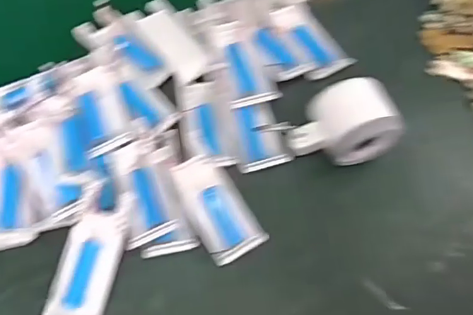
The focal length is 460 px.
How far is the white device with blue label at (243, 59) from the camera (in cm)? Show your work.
Endpoints: (235, 21), (256, 104)
True span ≈ 7.9 cm
Span in pixels = √((256 - 235)² + (104 - 21)²) = 86 px
Distance from the camera = focal length · true span / span in pixels = 460 · 7.9 / 86 = 42.3 cm
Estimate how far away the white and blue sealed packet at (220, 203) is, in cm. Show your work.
Endpoints: (185, 161), (245, 253)
True span ≈ 8.9 cm
Span in pixels = √((245 - 185)² + (253 - 161)²) = 110 px
Distance from the camera = focal length · true span / span in pixels = 460 · 8.9 / 110 = 37.2 cm
